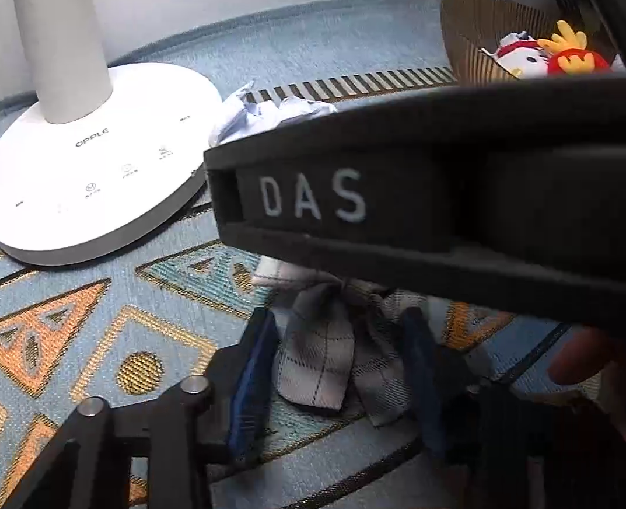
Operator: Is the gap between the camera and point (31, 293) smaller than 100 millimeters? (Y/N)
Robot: N
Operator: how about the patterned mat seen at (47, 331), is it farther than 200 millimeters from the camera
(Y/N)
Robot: N
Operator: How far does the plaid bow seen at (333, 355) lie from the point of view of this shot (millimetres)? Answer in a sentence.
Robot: From where the picture was taken, the plaid bow seen at (333, 355) is about 120 millimeters away.
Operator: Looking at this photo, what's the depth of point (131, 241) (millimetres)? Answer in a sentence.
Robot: Seen from the camera, point (131, 241) lies at a depth of 140 millimeters.
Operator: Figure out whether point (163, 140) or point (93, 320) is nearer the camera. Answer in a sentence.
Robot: Between point (93, 320) and point (163, 140), the lens is nearest to point (93, 320).
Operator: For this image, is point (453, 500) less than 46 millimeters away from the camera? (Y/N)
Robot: N
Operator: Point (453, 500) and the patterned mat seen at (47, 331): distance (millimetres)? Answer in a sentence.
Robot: The real-world distance between point (453, 500) and the patterned mat seen at (47, 331) is approximately 168 millimeters.
